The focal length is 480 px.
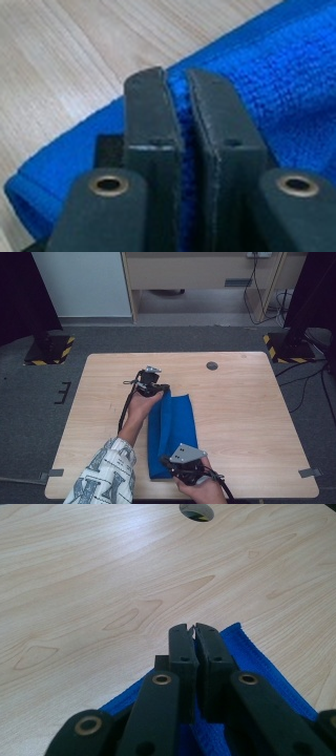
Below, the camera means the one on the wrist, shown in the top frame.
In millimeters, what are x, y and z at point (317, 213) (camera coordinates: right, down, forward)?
(19, 11, 66)

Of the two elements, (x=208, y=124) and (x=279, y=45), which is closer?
(x=208, y=124)

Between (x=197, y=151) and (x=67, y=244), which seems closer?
(x=67, y=244)

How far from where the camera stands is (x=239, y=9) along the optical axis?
9.00 inches

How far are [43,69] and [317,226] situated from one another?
0.164m

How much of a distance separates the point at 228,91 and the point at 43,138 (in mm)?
108

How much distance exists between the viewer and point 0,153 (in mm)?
182

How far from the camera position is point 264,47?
0.131 metres

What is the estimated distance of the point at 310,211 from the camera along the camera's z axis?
0.219 feet

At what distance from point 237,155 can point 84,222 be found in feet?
0.090

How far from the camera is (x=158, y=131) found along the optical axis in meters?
0.082

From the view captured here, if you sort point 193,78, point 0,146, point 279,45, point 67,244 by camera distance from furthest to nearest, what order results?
1. point 0,146
2. point 279,45
3. point 193,78
4. point 67,244

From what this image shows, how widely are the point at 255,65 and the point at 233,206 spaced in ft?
0.184

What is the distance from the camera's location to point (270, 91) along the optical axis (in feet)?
0.418

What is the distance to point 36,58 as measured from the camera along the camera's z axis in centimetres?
20.9

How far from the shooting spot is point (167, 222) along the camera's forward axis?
0.264 feet

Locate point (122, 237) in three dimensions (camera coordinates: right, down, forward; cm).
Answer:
(-0.6, 1.4, 6.1)

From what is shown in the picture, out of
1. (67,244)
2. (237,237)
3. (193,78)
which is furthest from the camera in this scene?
(193,78)

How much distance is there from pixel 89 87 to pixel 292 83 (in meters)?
0.097

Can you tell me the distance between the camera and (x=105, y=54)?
21.1 centimetres

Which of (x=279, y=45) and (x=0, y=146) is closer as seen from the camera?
(x=279, y=45)

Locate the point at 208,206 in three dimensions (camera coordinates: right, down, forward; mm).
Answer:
(7, 13, 82)
